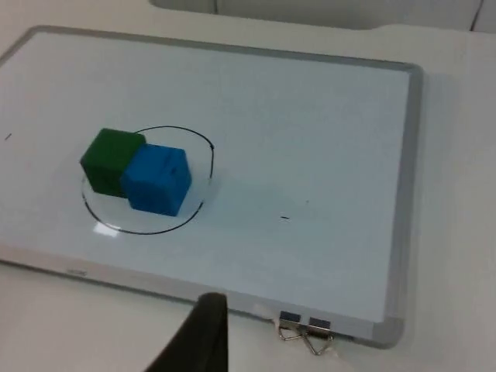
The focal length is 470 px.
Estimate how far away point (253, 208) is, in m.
0.485
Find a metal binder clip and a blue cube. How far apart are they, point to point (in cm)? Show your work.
Metal binder clip: pixel (318, 328), depth ≈ 39.6 cm
Blue cube: pixel (156, 180), depth ≈ 45.0 cm
Offset across the image ≈ 19.4 cm
Depth offset = 45.0 - 39.6 = 5.4 cm
Distance = √(offset across the image² + depth offset²) = √(19.4² + 5.4²) = 20.1 cm
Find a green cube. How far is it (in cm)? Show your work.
Position in the image: (111, 151)
Opposite edges: (97, 192), (120, 131)
Apparent size = √((120 - 97)² + (192 - 131)²) = 65 px
True size ≈ 6.9 cm
Depth = focal length · true size / apparent size = 470 · 6.9 / 65 = 49.9 cm
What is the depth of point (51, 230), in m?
0.485
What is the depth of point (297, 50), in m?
0.668
